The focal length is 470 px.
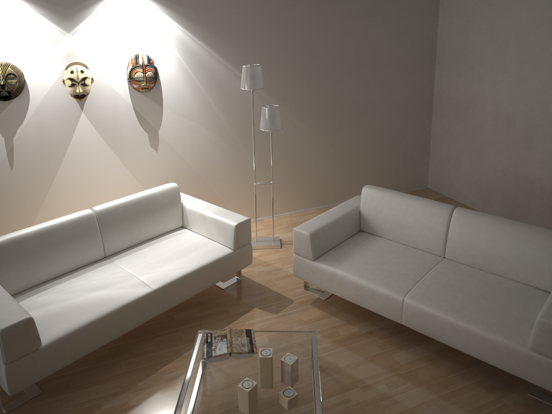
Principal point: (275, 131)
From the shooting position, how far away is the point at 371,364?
2.86m

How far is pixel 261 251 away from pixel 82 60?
2268 mm

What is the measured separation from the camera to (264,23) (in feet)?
14.8

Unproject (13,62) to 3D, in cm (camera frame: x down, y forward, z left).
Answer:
(-55, 376, 209)

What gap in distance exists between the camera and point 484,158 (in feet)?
16.1

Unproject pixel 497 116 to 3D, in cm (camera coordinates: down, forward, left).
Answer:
(-15, 471, -221)

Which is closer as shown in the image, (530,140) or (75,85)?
(75,85)

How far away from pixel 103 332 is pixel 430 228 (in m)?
2.25

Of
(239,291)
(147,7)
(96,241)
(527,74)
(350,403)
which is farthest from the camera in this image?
(527,74)

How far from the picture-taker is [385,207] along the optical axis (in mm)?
3603

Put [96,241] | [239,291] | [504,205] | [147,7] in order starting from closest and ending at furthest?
[96,241] → [239,291] → [147,7] → [504,205]

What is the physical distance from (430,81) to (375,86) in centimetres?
75

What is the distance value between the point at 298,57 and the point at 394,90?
1.26 metres

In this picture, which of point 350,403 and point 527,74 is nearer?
point 350,403

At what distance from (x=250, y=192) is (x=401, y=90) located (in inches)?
81.1

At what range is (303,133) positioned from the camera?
4.94m

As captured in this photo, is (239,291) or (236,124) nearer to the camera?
(239,291)

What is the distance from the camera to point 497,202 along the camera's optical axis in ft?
15.8

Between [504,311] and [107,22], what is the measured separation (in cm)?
358

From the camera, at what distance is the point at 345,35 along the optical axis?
4891 millimetres

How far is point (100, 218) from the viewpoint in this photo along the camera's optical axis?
337 cm

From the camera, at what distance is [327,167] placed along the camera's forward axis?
16.9 ft

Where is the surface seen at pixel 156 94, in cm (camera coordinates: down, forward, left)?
(-34, 425, 108)
